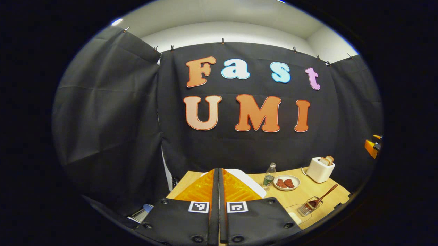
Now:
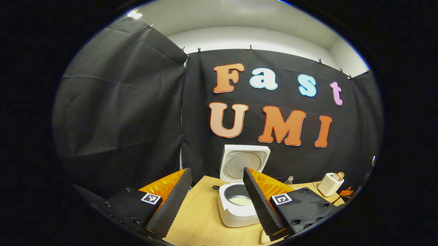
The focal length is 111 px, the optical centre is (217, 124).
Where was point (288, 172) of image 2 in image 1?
[271, 158]
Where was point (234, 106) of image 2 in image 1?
[207, 98]
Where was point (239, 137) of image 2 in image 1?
[215, 128]
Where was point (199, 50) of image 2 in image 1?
[172, 47]
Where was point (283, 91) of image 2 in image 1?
[255, 79]
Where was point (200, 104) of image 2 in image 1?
[175, 100]
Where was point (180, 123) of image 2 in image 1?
[157, 121]
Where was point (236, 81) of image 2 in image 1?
[208, 74]
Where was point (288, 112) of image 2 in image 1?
[263, 99]
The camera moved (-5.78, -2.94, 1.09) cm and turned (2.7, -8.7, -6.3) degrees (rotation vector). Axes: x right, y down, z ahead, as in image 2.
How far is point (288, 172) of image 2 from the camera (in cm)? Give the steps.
Match in image 1: (271, 158)
Lens distortion: too large to triangulate
Estimated depth: about 71.1 cm
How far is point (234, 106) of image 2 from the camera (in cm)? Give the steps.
Match in image 1: (207, 98)
Lens distortion: too large to triangulate
Estimated depth: about 84.9 cm
